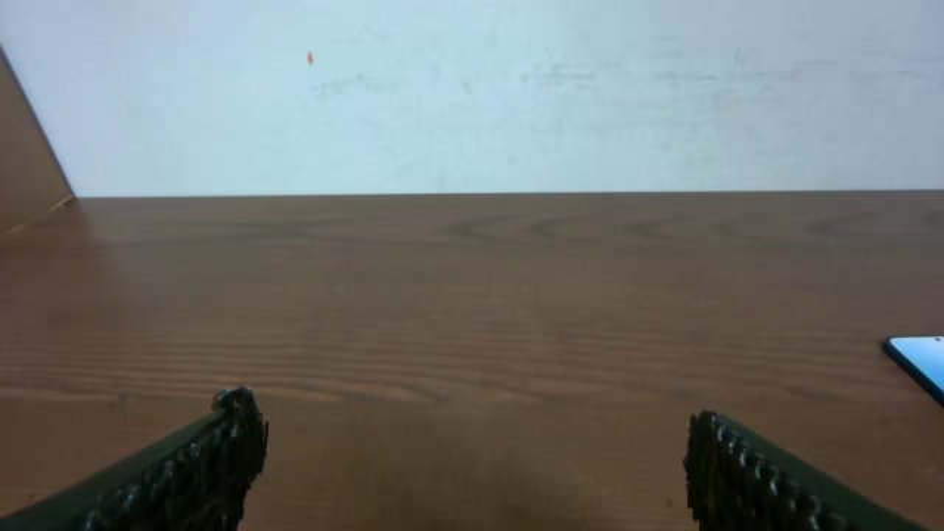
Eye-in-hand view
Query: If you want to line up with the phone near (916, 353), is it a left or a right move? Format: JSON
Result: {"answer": "right"}
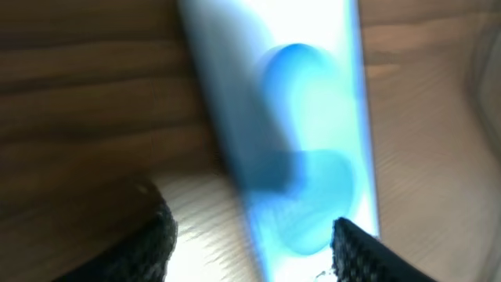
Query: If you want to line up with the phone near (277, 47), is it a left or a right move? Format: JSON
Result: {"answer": "right"}
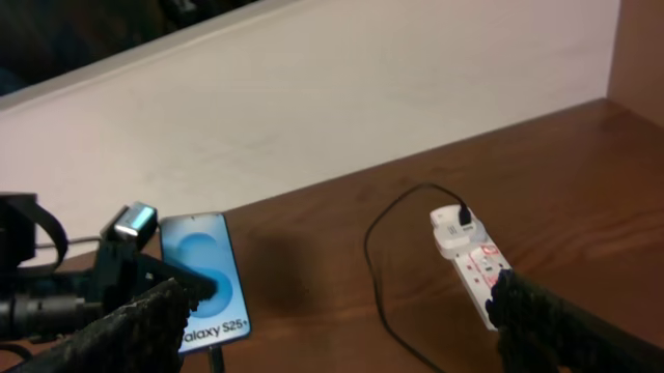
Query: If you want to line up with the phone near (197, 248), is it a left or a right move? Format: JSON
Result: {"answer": "left"}
